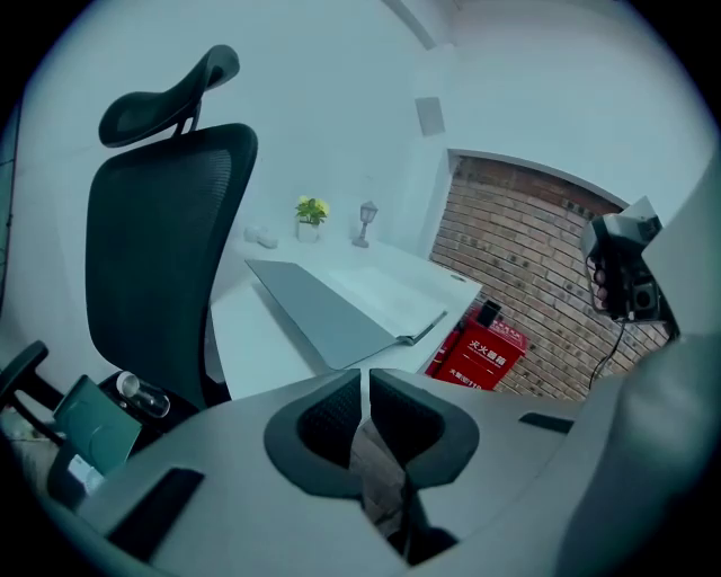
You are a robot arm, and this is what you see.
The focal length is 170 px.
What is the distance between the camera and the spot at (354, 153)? Its depth is about 23.5 inches.
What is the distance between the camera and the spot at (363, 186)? Its depth is about 27.9 inches.
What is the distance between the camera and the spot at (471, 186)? Its depth is about 33.4 inches.
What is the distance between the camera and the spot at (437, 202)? Its depth is about 36.5 inches.
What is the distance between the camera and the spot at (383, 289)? Its depth is about 12.9 inches.
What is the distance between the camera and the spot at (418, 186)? Its depth is about 35.1 inches.
